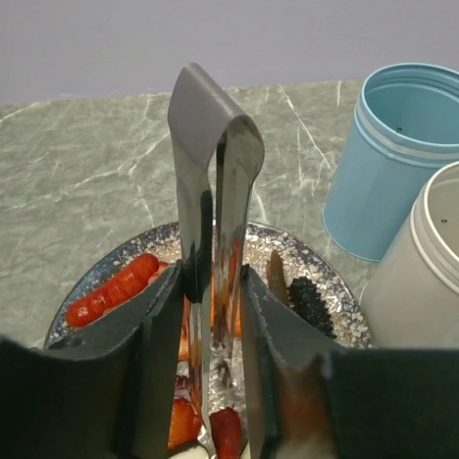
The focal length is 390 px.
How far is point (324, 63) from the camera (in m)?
0.554
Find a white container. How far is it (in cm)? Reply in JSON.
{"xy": [457, 283], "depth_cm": 22.3}
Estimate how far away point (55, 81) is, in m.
0.532
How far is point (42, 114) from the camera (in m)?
0.529
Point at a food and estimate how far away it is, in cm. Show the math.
Position in the image: (129, 280)
Edge pixels: (69, 325), (157, 260)
Size in pixels = √((157 − 69)² + (325 − 260)²) = 109 px
Physical size ≈ 9.2 cm
Distance from the camera = focal length × physical size ÷ size in pixels = 390 × 9.2 ÷ 109 = 32.9 cm
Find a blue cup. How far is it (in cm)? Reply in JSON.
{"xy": [424, 117], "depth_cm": 35.5}
